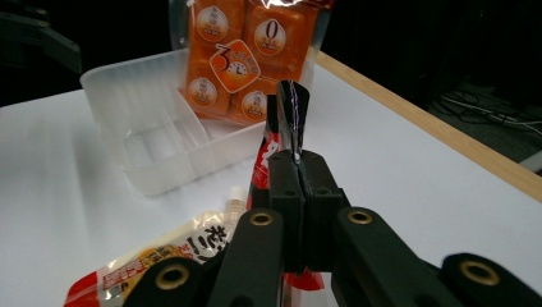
1. I want to know how far the spot at pixel (258, 58) is from the camera. Answer in cm. Leave out the unit.
31.9
2. I wonder if the spot at pixel (83, 136) is further away from the camera than the spot at pixel (343, 269). Reply YES or NO.
YES.
3. Please estimate how far the spot at pixel (165, 197) lies from the spot at pixel (83, 136). Answer in cm. Leave out the unit.
16.8
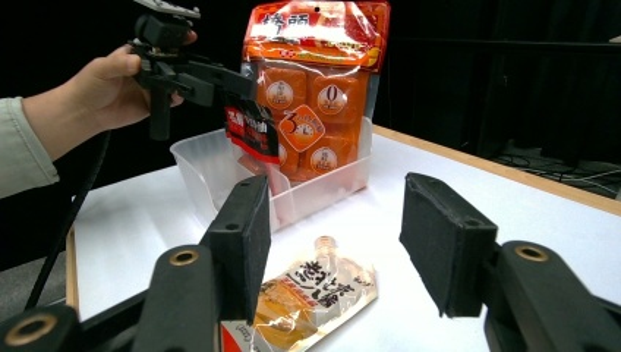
4. I want to know how far the spot at pixel (277, 125) is from the camera. Answer in cm. Leave out the unit.
42.4
5. I wonder if the spot at pixel (393, 128) is further away from the camera than the spot at pixel (384, 131). Reply YES or NO.
YES.
6. Please estimate how far the spot at pixel (494, 338) lies from the spot at pixel (437, 187). Answer in cm. Leave out the unit.
4.0
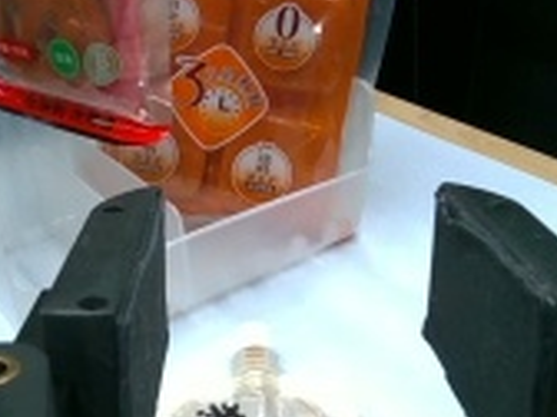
7. I want to know how far the spot at pixel (223, 31) is from the camera. Answer in cm. Leave out the unit.
41.3
8. I wonder if the spot at pixel (91, 81) is further away from the camera than the spot at pixel (200, 84). Reply YES or NO.
NO.
9. Please estimate how far the spot at pixel (91, 81) lies from the spot at pixel (525, 369). Answer in cm. Leave out the unit.
26.5
